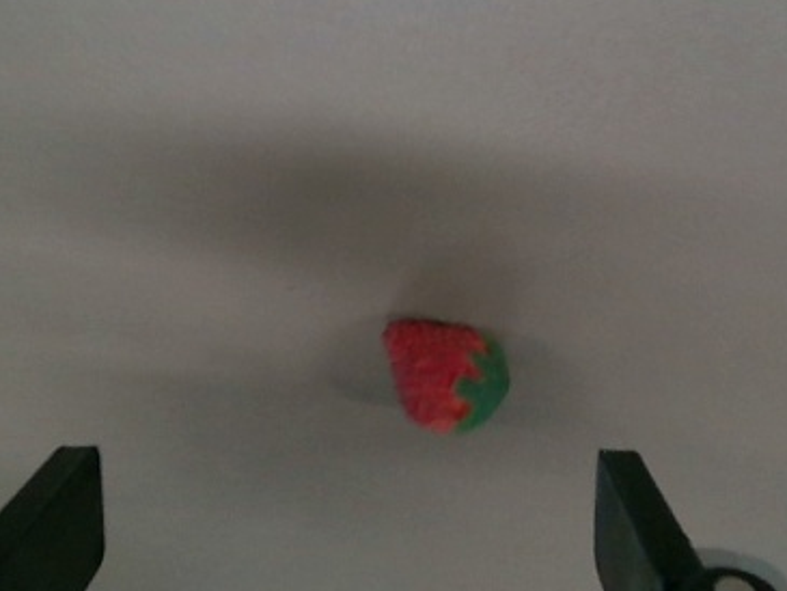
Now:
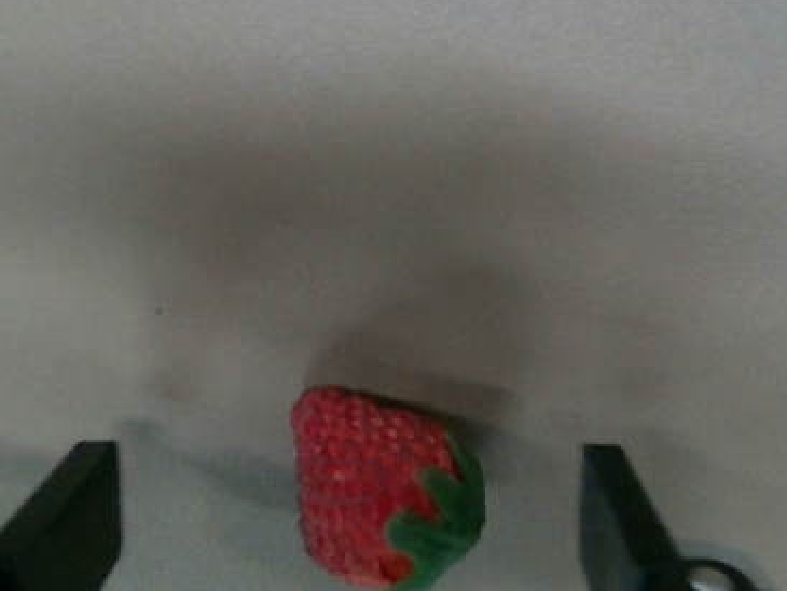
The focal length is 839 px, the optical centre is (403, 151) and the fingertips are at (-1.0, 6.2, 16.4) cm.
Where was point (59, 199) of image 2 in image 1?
[207, 214]
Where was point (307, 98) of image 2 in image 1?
[366, 138]
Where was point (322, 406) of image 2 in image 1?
[402, 329]
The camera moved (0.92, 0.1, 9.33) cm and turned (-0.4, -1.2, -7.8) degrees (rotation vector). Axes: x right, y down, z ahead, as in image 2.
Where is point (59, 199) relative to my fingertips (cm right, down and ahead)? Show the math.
Same point in image 1: (207, 214)
Lens distortion: small
With the camera's turn undone = (207, 214) rotated by (0.4, 1.2, 7.8) degrees = (219, 182)
Disparity in x = 219 - 59 = 160 px
Pixels from centre = 219 - 403 = -184 px
Depth = (focal length * move right - pixels from centre * move ahead) / disparity = (839 * 0.92 - (-184) * 9.33) / 160 = (771.88 - (-1716.72)) / 160 = 2488.6 / 160 = 15.6 cm
Right of the camera = (x - centre x) * depth / focal length = (59 - 403) * 15.6 / 839 = -6.4 cm
Down from the camera = (y - centre y) * depth / focal length = (199 - 151) * 15.6 / 839 = 0.9 cm
From the fingertips = (right, down, depth) - fingertips = (-6.4, 0.9, 15.6) - (-1.0, 6.2, 16.4) = (-5.4, -5.3, -0.8) cm
Between the fingers? no
